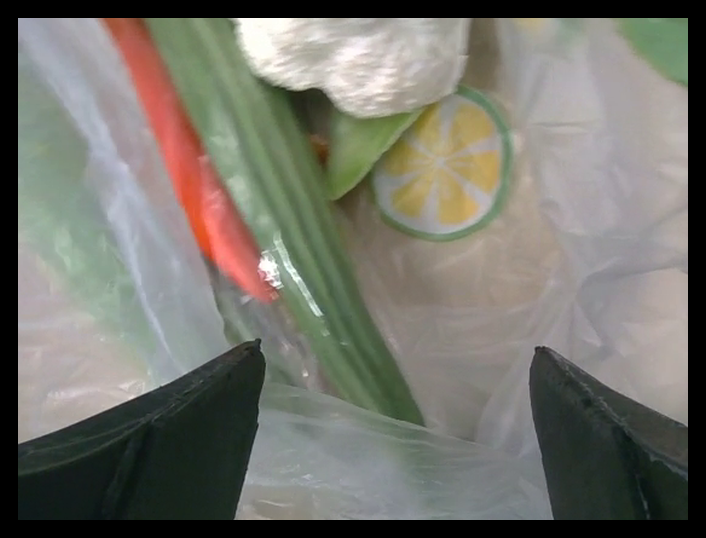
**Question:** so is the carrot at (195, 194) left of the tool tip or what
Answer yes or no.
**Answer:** Yes

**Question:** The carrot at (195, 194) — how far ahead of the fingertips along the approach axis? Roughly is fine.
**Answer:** 8 cm from the fingertips.

